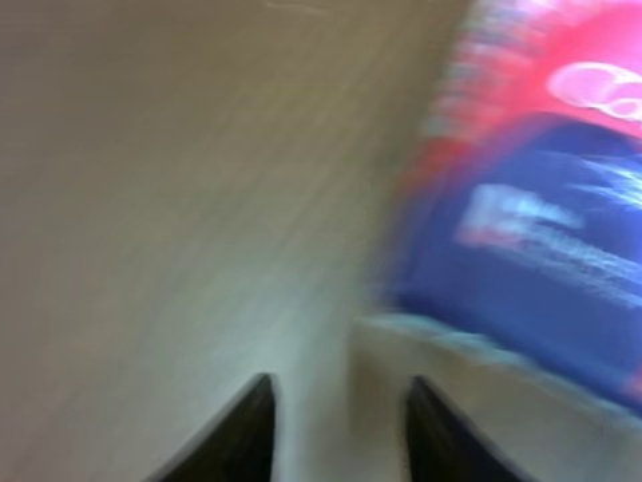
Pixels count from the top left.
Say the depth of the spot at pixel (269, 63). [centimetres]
It's 18.9 centimetres away.
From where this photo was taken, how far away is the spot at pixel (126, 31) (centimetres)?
About 20.2 centimetres.
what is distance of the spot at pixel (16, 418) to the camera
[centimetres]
It's roughly 17.9 centimetres from the lens.
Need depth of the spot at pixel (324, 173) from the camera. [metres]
The depth is 0.178 metres.
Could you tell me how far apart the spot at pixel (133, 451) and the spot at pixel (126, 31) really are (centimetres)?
Roughly 18.2 centimetres.
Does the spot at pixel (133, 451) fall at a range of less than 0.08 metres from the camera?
no
